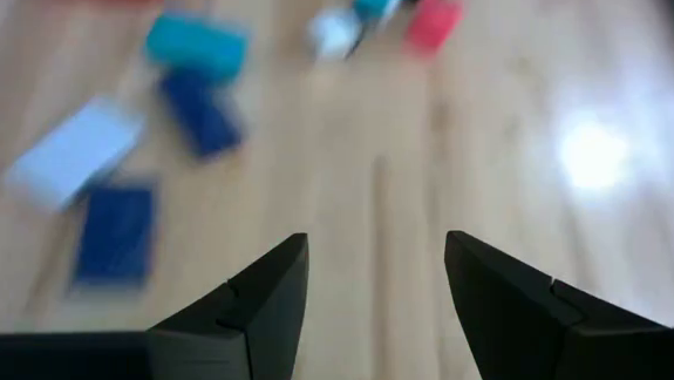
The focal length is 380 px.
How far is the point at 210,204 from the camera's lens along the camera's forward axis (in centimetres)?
24.3

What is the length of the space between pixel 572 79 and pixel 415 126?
7.73 inches

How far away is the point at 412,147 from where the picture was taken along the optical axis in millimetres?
296

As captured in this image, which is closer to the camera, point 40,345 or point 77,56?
point 40,345

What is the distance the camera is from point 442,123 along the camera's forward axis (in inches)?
12.28

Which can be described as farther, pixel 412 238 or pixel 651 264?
pixel 651 264

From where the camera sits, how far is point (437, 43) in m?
0.31

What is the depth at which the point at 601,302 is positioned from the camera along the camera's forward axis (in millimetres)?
65

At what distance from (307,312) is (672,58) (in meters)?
0.51

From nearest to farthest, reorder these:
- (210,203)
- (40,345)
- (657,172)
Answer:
(40,345) < (210,203) < (657,172)

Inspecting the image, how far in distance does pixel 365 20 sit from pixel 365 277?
0.21 metres

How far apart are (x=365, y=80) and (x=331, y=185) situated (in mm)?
100

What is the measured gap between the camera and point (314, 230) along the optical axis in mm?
253

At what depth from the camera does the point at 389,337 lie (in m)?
0.24

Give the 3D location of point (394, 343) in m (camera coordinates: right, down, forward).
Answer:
(0.036, 0.095, 0.237)

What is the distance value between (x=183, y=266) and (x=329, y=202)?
0.325 feet

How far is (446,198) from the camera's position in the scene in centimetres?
28.5

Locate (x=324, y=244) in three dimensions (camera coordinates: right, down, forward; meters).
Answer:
(-0.008, 0.035, 0.251)

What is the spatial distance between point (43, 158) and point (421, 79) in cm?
27.0

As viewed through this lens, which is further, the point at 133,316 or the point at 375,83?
the point at 375,83

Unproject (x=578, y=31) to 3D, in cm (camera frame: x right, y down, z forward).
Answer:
(26.6, -17.5, 40.7)

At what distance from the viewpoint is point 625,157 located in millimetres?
349

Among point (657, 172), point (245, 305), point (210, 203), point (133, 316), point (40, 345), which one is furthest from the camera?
point (657, 172)
